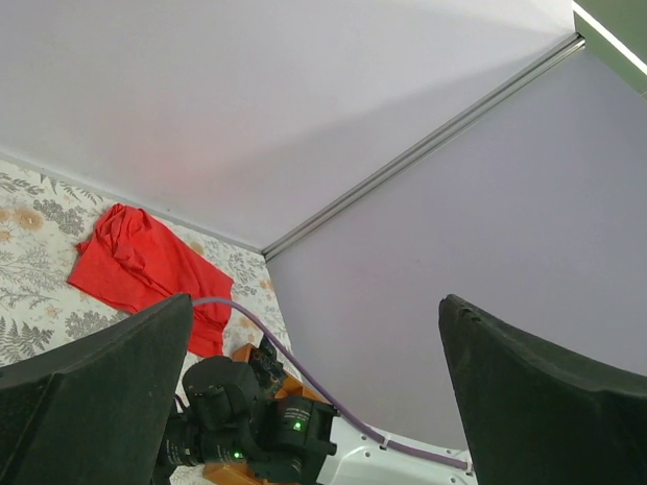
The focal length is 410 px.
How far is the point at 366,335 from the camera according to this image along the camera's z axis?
1000mm

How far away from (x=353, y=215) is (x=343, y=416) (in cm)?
72.2

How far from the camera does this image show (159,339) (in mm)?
118

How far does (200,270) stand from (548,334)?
0.721 metres

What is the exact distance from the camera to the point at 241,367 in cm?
41.6

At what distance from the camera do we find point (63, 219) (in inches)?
26.85

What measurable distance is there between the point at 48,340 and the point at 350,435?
0.432 metres

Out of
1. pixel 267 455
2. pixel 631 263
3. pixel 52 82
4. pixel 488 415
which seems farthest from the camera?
pixel 631 263

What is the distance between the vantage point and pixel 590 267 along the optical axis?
78.7 centimetres

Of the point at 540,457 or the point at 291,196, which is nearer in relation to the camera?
the point at 540,457

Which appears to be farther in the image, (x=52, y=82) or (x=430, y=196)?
(x=430, y=196)

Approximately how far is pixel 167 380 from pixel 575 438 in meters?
0.107

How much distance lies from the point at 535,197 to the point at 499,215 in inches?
3.22

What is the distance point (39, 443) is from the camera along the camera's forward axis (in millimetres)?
68

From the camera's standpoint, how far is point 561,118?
2.896 ft

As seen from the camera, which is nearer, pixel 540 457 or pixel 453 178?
pixel 540 457

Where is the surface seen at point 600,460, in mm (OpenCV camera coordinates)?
(44, 35, 64)

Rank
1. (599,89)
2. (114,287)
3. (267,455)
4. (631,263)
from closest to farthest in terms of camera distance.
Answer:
(267,455), (114,287), (631,263), (599,89)

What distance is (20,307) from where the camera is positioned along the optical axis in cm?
54.8

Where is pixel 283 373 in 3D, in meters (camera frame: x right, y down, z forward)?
(-0.082, 0.270, 0.829)

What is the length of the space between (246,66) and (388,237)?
0.540 m

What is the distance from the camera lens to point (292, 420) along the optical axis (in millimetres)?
421

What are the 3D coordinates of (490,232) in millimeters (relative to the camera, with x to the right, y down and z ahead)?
(376, -23, 908)
